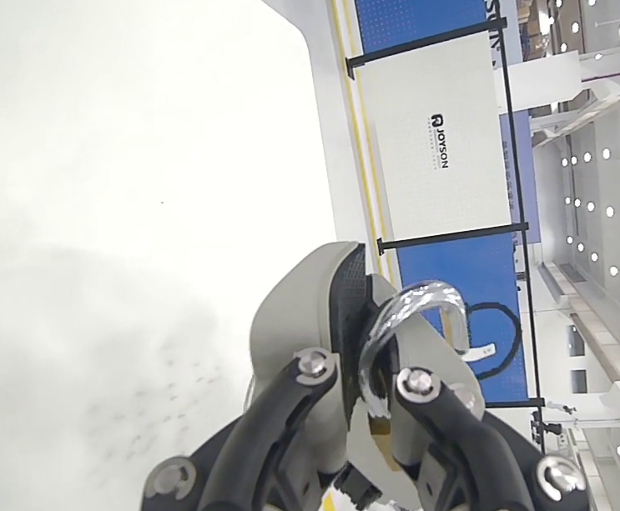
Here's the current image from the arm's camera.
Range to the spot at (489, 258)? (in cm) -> Roughly 280.0 cm.
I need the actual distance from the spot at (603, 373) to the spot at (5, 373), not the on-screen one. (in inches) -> Roughly 296.3 in.
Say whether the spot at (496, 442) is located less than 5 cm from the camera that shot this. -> No.
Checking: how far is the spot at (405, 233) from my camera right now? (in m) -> Roughly 3.072 m.
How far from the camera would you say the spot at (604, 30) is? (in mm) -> Roughly 5113 mm.
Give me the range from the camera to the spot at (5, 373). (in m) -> Roughly 0.227 m.
